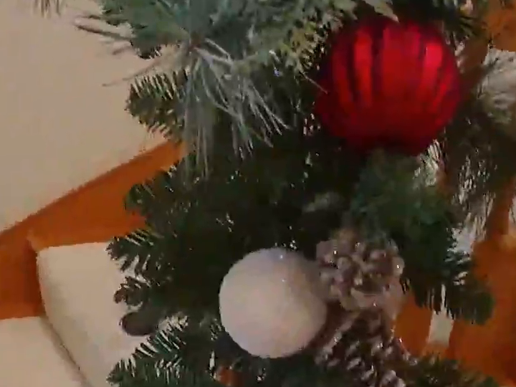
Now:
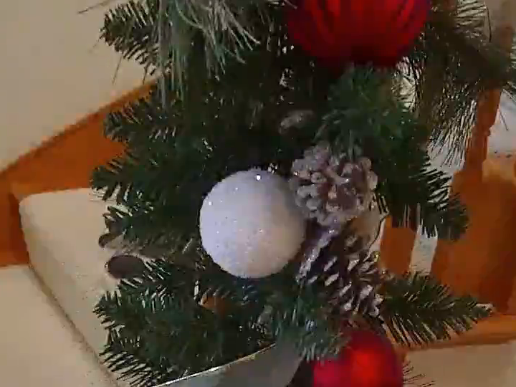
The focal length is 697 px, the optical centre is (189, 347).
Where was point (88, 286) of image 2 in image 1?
[102, 343]
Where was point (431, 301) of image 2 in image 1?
[453, 384]
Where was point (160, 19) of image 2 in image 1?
[187, 95]
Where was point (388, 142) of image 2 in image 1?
[417, 230]
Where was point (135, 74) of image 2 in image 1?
[158, 141]
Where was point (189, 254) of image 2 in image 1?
[206, 327]
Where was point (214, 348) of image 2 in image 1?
out of view
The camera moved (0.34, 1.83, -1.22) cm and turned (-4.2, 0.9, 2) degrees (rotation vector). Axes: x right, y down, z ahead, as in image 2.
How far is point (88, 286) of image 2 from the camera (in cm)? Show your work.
Match in image 1: (102, 343)
Lens distortion: small
Without the rotation = (102, 343) rotated by (4.2, -0.9, -2) degrees = (90, 295)
Parallax in y = 295 - 286 = 9 px, too small to triangulate
Estimated depth ≈ 146.2 cm
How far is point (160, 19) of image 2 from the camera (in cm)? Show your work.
Match in image 1: (187, 95)
Lens distortion: too large to triangulate
Estimated depth ≈ 35.5 cm
